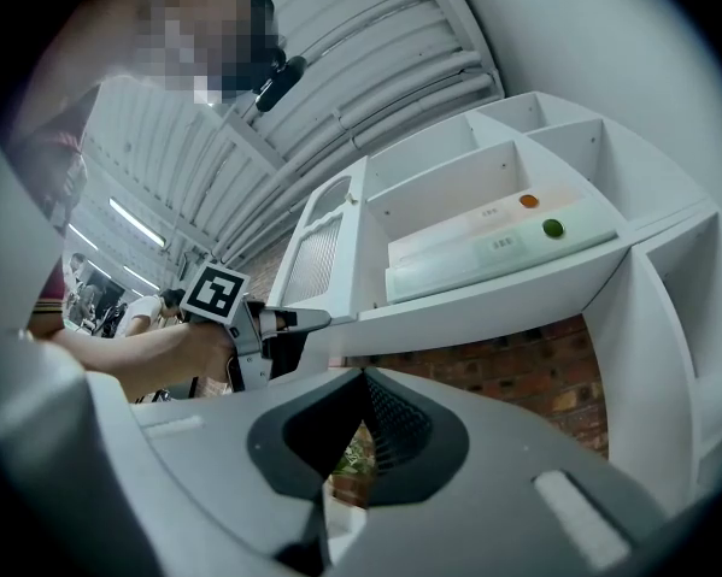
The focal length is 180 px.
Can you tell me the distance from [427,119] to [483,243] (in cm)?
123.8

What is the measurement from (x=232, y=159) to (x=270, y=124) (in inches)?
23.05

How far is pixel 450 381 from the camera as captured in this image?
40.9 cm

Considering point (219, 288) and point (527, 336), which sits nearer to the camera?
point (219, 288)

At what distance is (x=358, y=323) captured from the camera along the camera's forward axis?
287mm

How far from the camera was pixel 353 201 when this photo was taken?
1.476ft

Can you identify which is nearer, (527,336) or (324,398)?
(324,398)

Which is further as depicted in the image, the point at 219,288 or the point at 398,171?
the point at 398,171

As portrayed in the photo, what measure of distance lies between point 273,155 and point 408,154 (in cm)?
142.2

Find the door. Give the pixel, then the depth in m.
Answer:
(323, 249), 0.445 m

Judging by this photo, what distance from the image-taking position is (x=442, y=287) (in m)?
0.218

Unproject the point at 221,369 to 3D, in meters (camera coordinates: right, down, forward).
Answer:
(-0.163, 0.095, 0.175)

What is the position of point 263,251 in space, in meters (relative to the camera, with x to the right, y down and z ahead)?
(-1.135, -0.427, 1.955)

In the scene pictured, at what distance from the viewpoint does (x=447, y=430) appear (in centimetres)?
5.0

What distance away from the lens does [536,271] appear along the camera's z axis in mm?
155

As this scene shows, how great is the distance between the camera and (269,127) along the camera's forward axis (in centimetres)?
117.7

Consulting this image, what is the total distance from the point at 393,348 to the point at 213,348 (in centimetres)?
36.9

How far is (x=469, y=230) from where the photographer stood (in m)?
0.230
